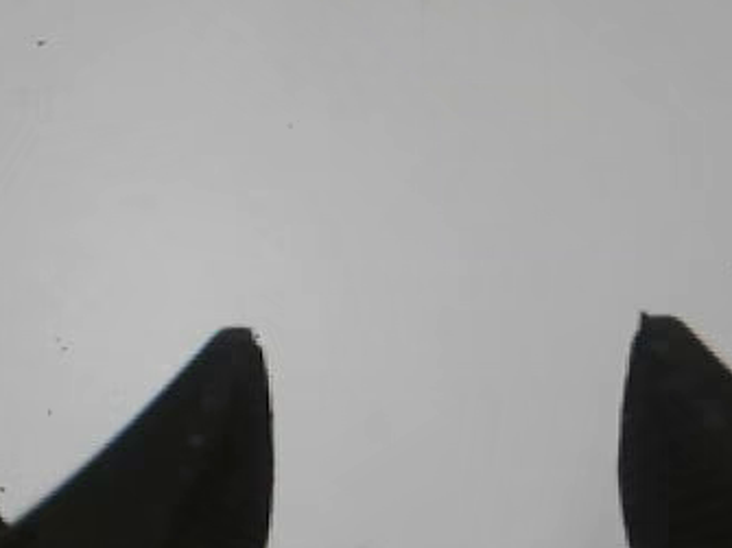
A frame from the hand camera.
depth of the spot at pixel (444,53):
399 millimeters
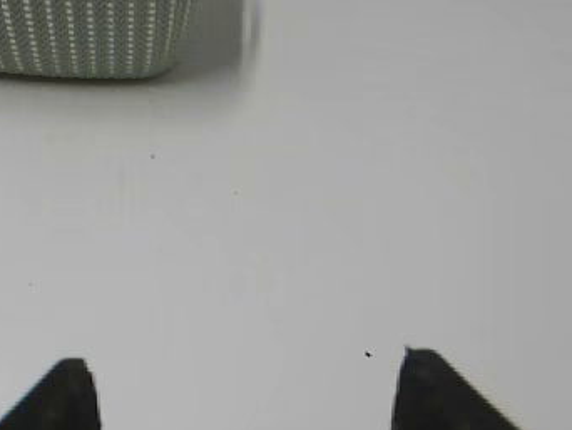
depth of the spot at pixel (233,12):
542 millimeters
